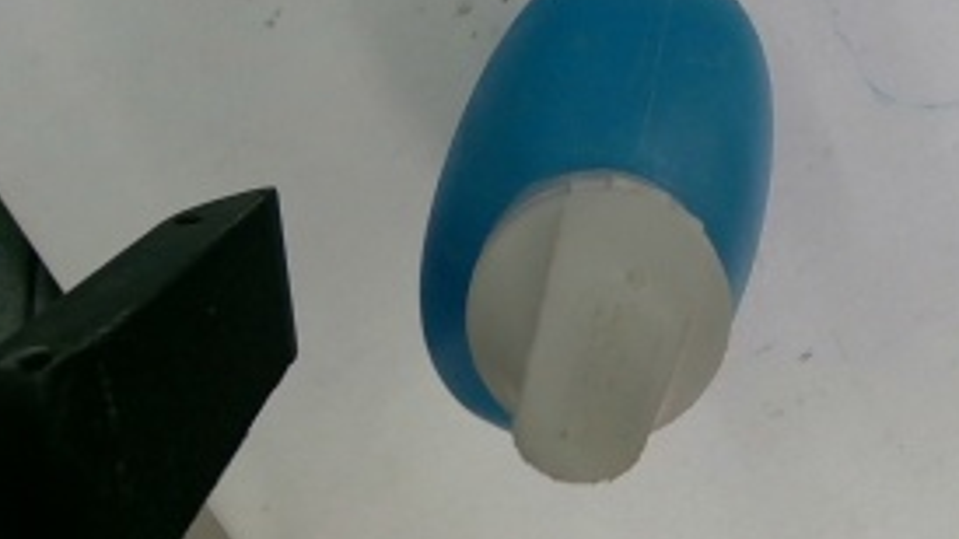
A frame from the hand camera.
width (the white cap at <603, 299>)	3.1 cm
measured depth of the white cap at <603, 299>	8.2 cm
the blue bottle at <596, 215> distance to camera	8.7 cm
